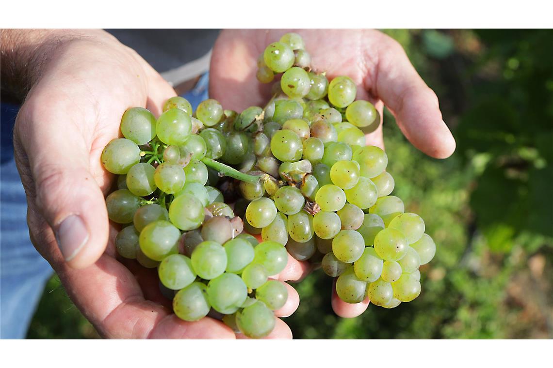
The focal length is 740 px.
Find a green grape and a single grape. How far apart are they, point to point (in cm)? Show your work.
Green grape: at (226, 293), depth ≈ 26.1 cm
Single grape: at (158, 240), depth ≈ 26.6 cm
Gap across the image ≈ 3.1 cm
Depth gap = 26.6 - 26.1 = 0.5 cm
Straight-line distance = √(gap across the image² + depth gap²) = √(3.1² + 0.5²) = 3.1 cm
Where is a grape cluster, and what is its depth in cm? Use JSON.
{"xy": [267, 193], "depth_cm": 30.2}
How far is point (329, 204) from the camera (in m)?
0.29
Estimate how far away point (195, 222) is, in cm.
27.3
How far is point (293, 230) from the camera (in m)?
0.29
